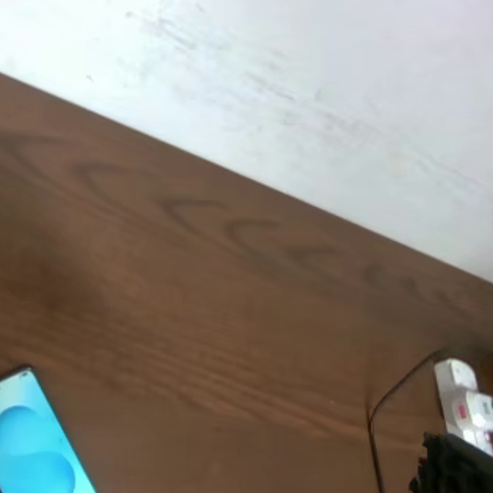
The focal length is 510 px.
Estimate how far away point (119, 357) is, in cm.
51.5
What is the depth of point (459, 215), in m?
0.779
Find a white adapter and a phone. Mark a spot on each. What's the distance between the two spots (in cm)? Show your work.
White adapter: at (473, 420), depth ≈ 65.0 cm
Phone: at (38, 475), depth ≈ 42.4 cm
Gap in the image plane ≈ 49.2 cm
Depth gap = 65.0 − 42.4 = 22.6 cm
Distance = √(gap in the image plane² + depth gap²) = √(49.2² + 22.6²) = 54.1 cm
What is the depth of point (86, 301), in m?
0.526
